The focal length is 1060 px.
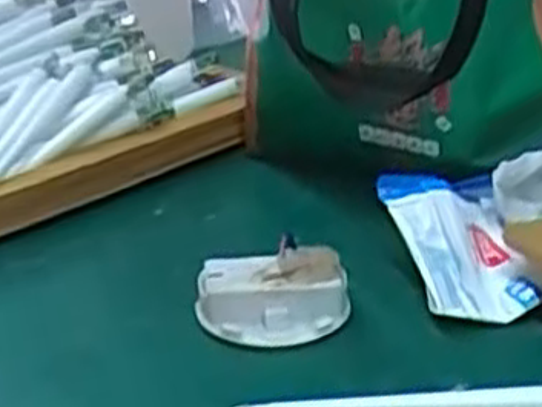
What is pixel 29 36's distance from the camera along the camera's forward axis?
625 mm

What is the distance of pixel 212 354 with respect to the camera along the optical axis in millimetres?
417

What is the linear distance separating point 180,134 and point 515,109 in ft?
0.600

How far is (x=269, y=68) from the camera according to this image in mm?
559

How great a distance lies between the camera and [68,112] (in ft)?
1.892

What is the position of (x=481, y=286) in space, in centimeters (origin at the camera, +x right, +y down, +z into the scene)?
(9.0, 3.5, 45.1)

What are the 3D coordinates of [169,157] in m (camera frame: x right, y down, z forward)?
(-0.056, -0.025, 0.595)

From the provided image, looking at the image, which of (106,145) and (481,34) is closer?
(481,34)

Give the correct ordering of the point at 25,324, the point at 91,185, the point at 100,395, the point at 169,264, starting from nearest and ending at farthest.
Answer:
the point at 100,395, the point at 25,324, the point at 169,264, the point at 91,185

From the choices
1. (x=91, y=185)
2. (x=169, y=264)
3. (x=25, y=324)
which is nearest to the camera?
(x=25, y=324)

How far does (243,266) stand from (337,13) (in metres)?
0.135

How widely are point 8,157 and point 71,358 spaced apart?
0.186m

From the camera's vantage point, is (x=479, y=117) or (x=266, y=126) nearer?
(x=479, y=117)

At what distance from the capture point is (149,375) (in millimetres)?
410

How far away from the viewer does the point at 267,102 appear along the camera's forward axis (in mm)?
578

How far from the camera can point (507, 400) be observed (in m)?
0.368

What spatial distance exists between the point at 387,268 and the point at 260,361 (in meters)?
0.098

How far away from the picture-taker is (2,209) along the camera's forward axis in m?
0.518

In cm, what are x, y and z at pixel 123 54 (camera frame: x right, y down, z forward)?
(-8.6, -8.6, 63.0)

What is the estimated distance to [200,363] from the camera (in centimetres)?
41.4

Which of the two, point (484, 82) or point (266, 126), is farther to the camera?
point (266, 126)

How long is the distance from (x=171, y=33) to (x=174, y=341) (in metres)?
0.483

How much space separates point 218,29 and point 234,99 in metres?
0.250
